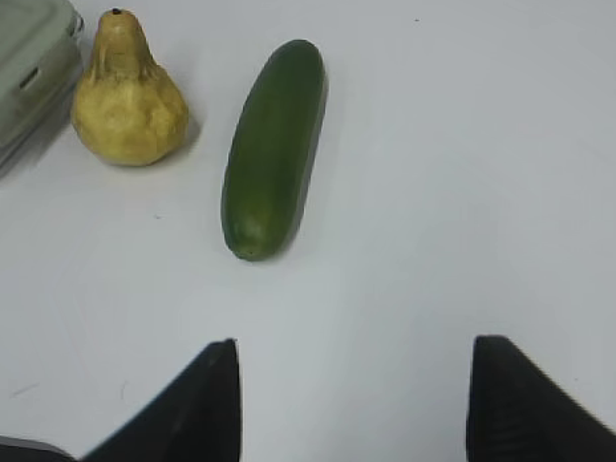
required lateral move for the cucumber at [275, 146] - left
remaining stroke from the jaw tips to the cucumber at [275, 146] - 282mm
